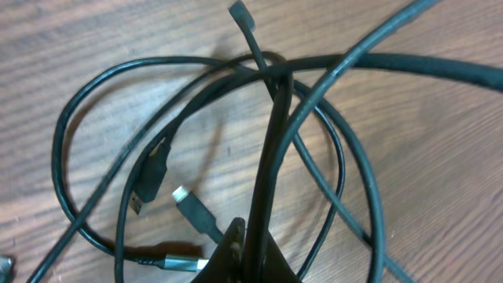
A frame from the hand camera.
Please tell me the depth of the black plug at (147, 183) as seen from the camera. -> ~16.3 centimetres
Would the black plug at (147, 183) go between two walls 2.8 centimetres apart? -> Yes
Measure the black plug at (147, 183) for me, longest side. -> ~4.7 centimetres
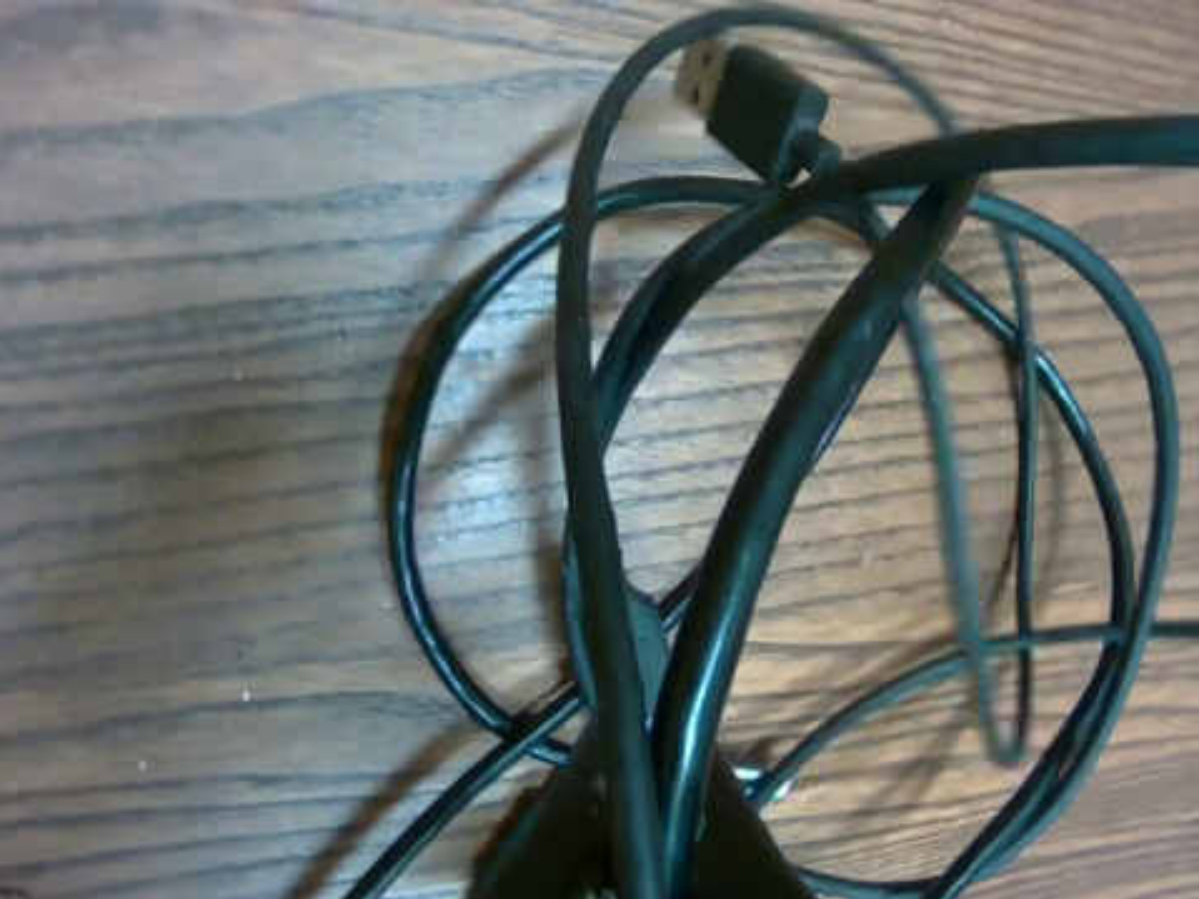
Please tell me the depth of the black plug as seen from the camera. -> ~16.8 centimetres
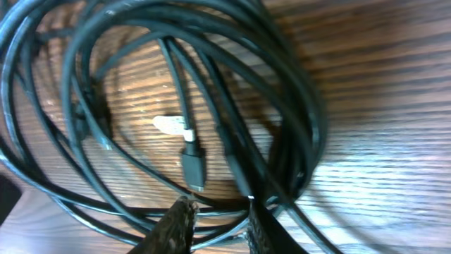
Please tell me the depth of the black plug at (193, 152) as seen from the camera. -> ~11.4 centimetres
